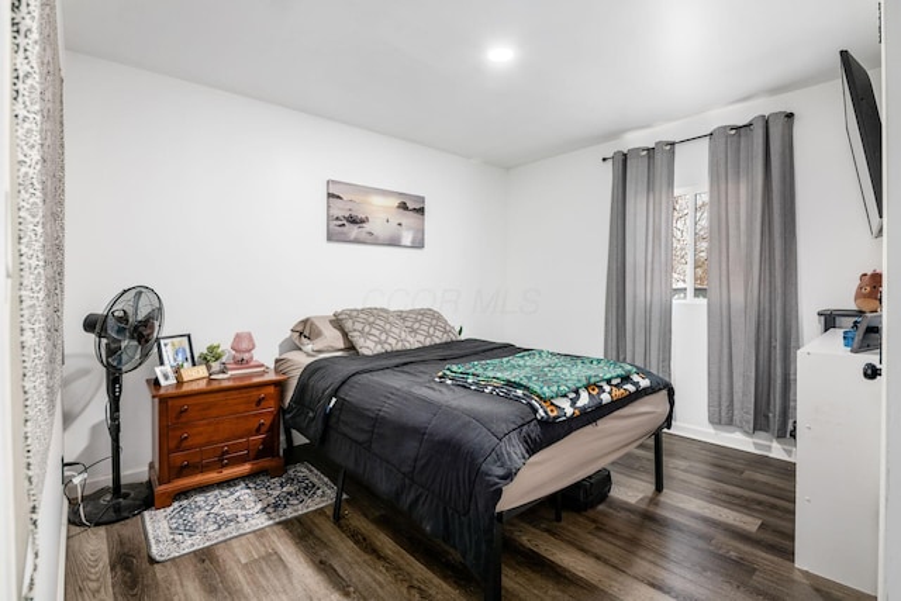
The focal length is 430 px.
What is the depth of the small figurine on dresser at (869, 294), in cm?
253.9
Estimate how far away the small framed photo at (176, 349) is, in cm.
269.3
